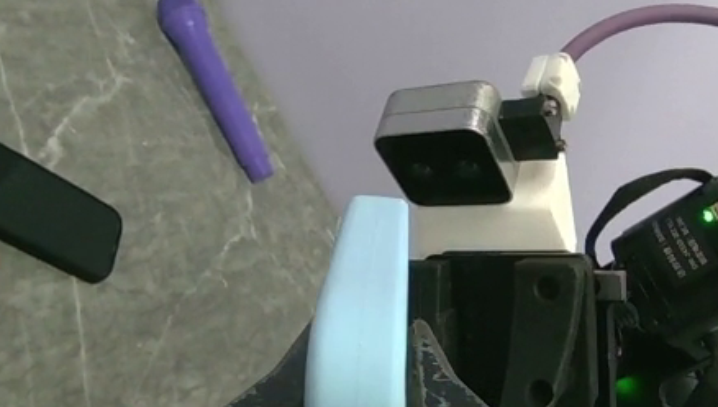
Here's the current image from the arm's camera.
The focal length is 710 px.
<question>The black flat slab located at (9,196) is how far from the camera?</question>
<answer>20.6 inches</answer>
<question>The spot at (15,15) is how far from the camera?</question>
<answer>25.6 inches</answer>
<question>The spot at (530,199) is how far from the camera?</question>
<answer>9.6 inches</answer>
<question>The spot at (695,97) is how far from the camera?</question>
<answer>29.3 inches</answer>
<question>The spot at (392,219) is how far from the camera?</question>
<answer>4.9 inches</answer>
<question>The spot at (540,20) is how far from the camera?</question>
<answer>32.0 inches</answer>
